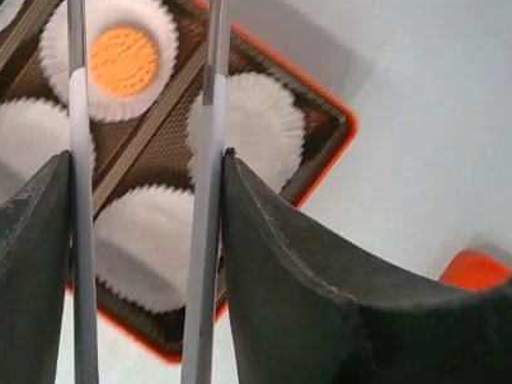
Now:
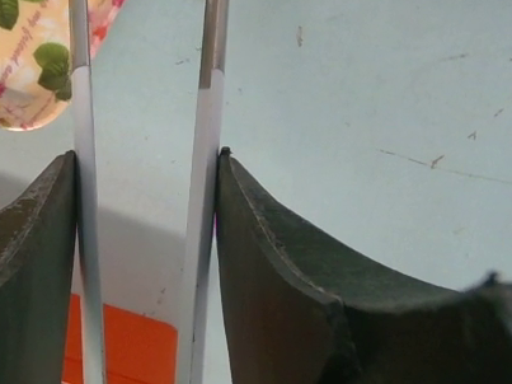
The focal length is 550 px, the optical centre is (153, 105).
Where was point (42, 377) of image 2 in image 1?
on the gripper
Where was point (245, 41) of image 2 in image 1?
out of view
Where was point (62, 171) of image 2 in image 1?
on the gripper
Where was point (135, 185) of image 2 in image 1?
[331, 7]
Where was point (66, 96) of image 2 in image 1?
out of view
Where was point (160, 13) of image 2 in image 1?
out of view
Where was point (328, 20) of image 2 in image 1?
out of view
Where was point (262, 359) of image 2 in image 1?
on the gripper
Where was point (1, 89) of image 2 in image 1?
out of view
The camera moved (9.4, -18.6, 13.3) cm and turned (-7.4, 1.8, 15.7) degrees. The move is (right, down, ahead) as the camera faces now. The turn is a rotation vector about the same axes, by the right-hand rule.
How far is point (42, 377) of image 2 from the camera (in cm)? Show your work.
In image 1: it moves with the camera, so can't triangulate
Depth ≈ 8.9 cm
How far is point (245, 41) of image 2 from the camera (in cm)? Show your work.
In image 1: out of view, so can't triangulate
Depth ≈ 24.2 cm
